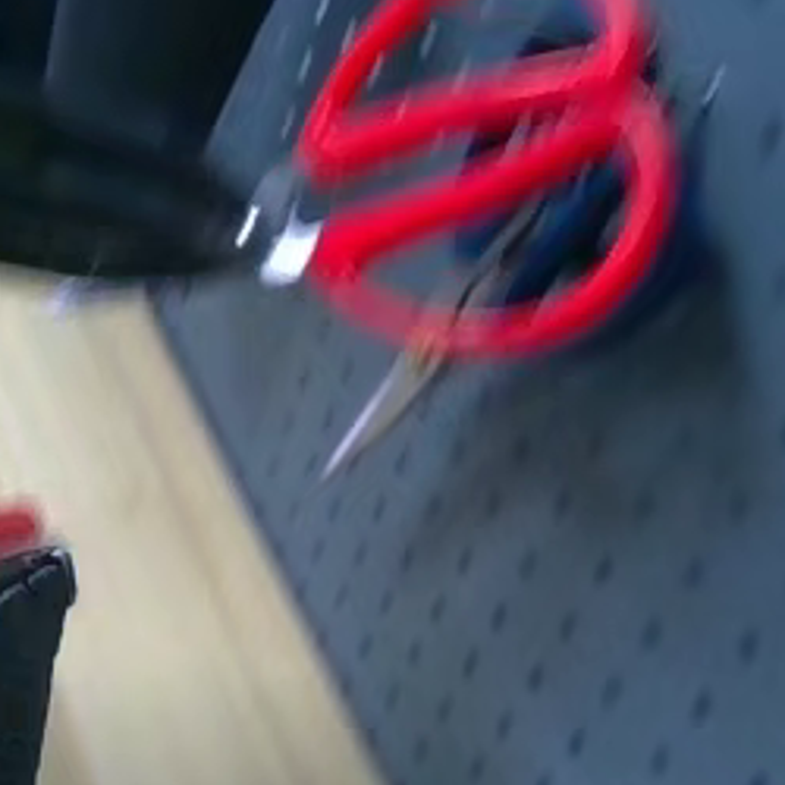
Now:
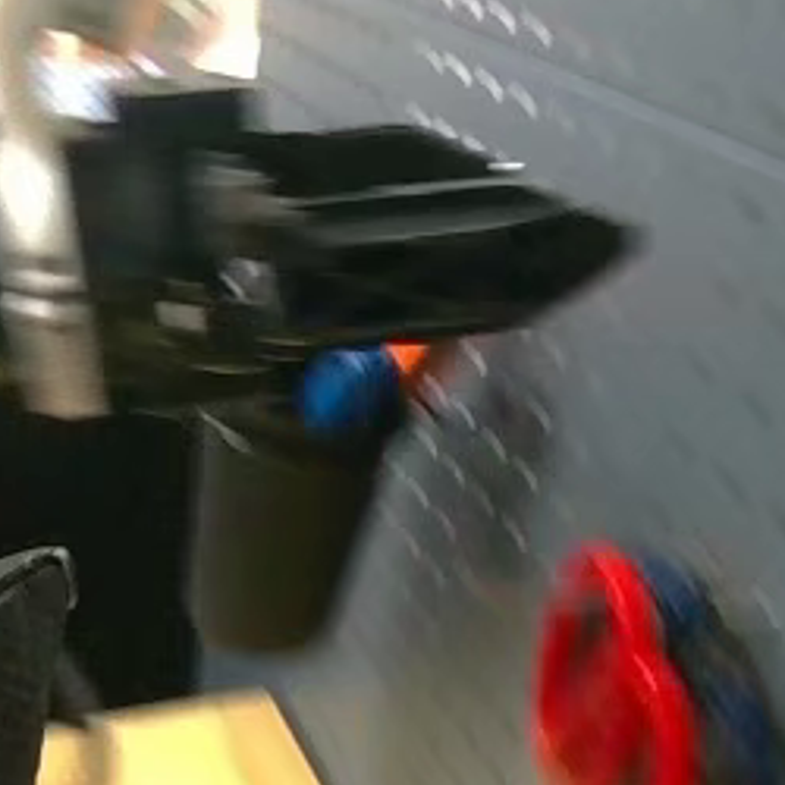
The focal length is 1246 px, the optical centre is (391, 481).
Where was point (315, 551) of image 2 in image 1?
[198, 17]
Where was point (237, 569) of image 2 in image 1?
[104, 29]
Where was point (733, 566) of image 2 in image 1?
[680, 39]
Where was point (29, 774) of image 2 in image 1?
on the gripper
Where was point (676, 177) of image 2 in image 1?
out of view
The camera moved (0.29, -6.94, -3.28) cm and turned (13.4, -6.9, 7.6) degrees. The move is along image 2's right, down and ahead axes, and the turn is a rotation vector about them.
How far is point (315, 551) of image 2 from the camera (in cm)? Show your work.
In image 1: (198, 17)
Lens distortion: small
With the camera's turn undone = (198, 17) rotated by (-13.4, 6.9, -7.6) degrees = (319, 348)
Shift in y = 348 − 551 = -203 px
Pixels from centre = 348 − 481 = -133 px
Depth = (focal length × move down − pixels from centre × move ahead) ÷ shift = (1246 × (-6.94) − (-133) × (-3.28)) ÷ (-203) = (-8647.24 − 436.24) ÷ (-203) = -9083.48 ÷ (-203) = 44.7 cm
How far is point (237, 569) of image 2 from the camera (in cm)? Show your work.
In image 1: (104, 29)
Lens distortion: small
With the camera's turn undone = (104, 29) rotated by (-13.4, 6.9, -7.6) degrees = (235, 372)
Shift in y = 372 − 569 = -197 px
Pixels from centre = 372 − 481 = -109 px
Depth = (focal length × move down − pixels from centre × move ahead) ÷ shift = (1246 × (-6.94) − (-109) × (-3.28)) ÷ (-197) = (-8647.24 − 357.52) ÷ (-197) = -9004.76 ÷ (-197) = 45.7 cm
